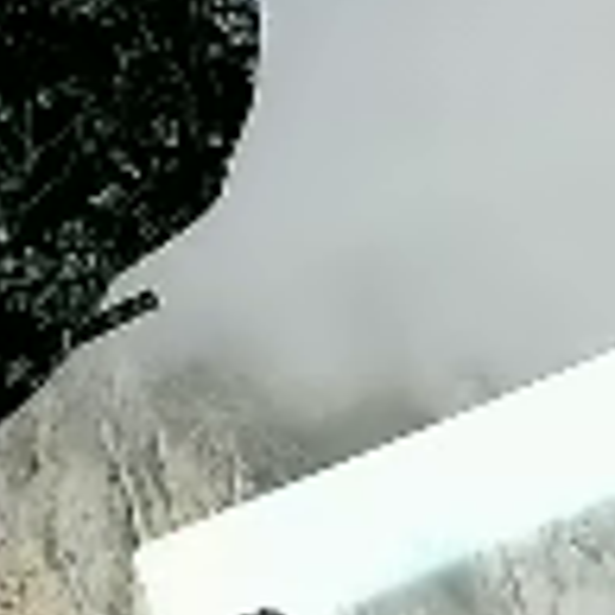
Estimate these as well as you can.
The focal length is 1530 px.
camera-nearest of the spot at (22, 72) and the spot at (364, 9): the spot at (22, 72)
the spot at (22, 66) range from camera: 62.8 cm
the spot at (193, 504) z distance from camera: 59.1 cm
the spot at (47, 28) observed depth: 65.5 cm
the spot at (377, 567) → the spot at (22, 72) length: 24.6 cm
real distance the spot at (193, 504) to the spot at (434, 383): 10.9 cm
